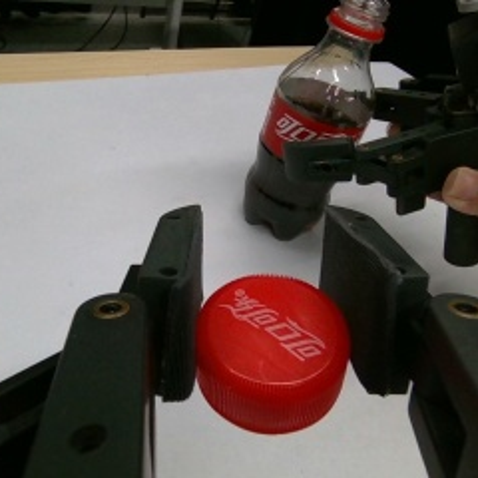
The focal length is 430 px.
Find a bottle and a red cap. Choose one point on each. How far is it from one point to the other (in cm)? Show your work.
Bottle: pixel (321, 102), depth: about 24.2 cm
Red cap: pixel (271, 329), depth: about 8.4 cm
Offset across the image: about 10.3 cm
Depth offset = 24.2 - 8.4 = 15.8 cm
Straight-line distance = sqrt(offset across the image^2 + depth offset^2) = sqrt(10.3^2 + 15.8^2) = 18.9 cm
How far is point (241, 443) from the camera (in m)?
0.21
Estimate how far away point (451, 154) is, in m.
0.22
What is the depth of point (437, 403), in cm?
7.2
